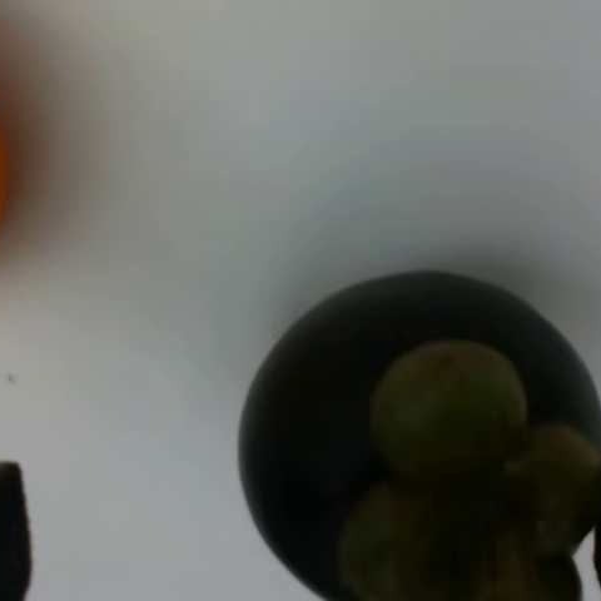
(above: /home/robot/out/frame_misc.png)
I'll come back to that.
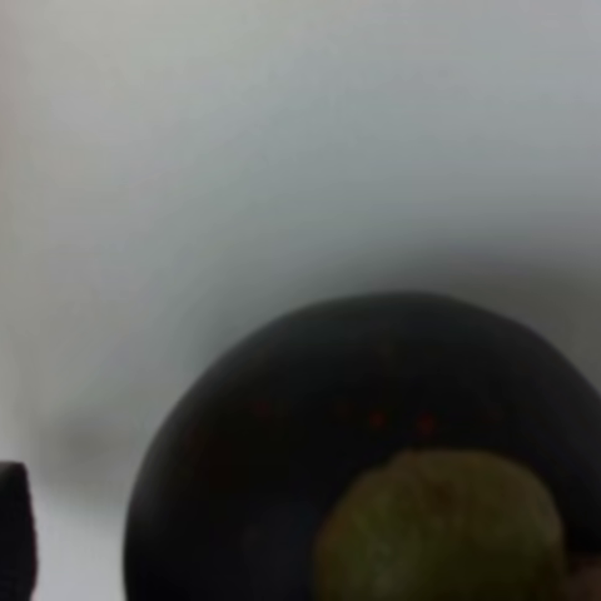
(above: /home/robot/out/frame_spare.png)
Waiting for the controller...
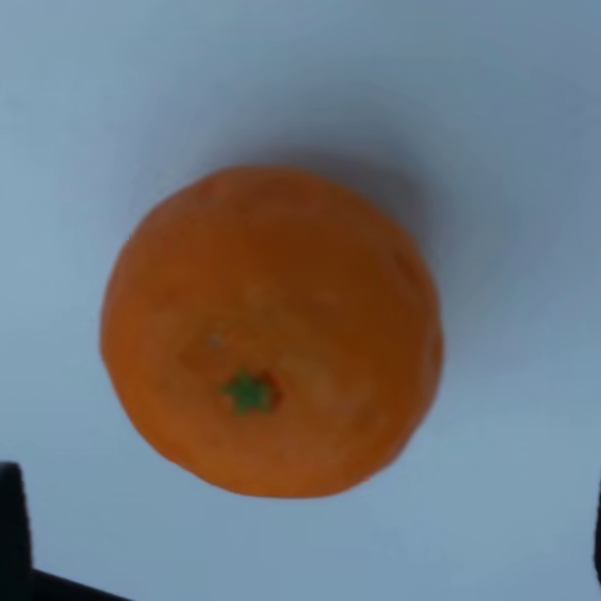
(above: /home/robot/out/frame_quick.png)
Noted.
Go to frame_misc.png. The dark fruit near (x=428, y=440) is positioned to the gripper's right.
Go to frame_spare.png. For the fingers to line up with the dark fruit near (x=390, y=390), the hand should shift 0.9 cm to the right.
